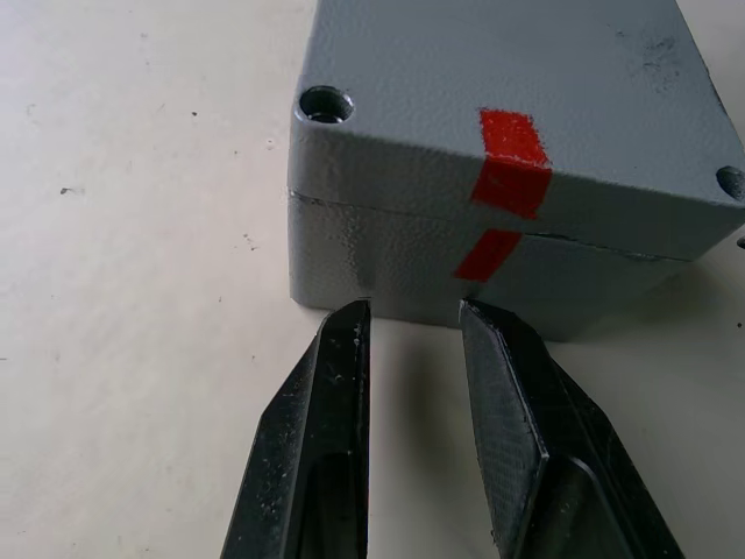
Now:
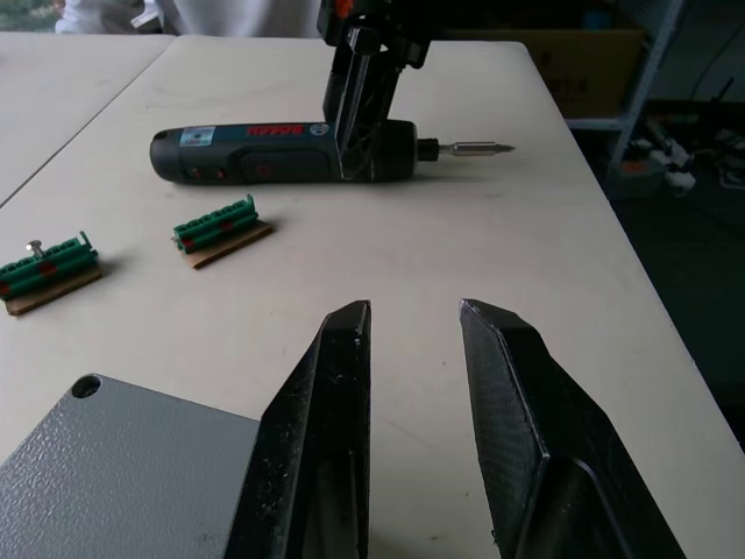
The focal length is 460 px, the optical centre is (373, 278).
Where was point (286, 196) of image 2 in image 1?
out of view
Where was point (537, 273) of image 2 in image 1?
out of view
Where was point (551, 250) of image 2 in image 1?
out of view
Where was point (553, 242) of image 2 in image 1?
out of view
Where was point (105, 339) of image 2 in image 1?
out of view
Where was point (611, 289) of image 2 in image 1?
out of view
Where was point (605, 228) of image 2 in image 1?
out of view
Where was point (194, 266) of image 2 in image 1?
out of view
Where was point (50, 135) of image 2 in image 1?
out of view
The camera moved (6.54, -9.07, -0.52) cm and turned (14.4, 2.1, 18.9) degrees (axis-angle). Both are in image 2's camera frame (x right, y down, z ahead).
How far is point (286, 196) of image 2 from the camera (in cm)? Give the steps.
Same point in image 1: out of view, so can't triangulate
Estimated depth ≈ 29.7 cm
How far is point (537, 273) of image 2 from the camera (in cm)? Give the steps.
Same point in image 1: out of view, so can't triangulate
Estimated depth ≈ 24.5 cm
